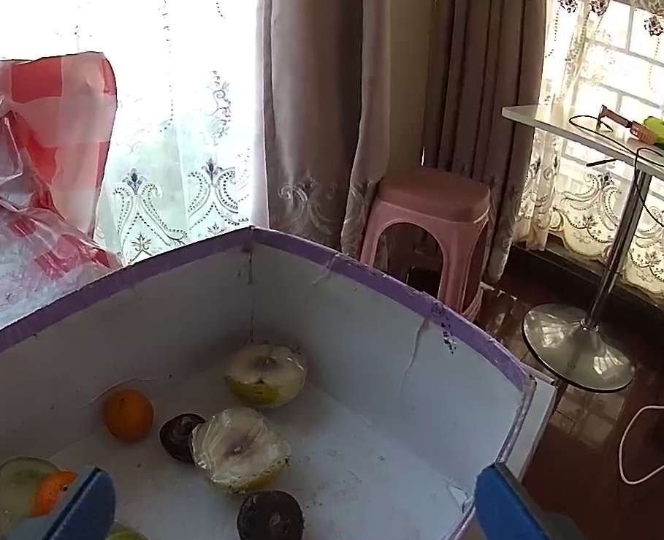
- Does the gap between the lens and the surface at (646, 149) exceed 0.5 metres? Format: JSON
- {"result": true}
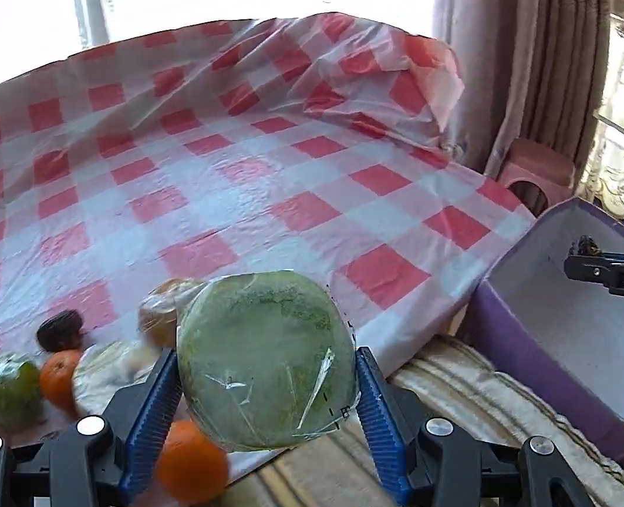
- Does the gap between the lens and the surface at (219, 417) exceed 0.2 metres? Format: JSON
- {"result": false}
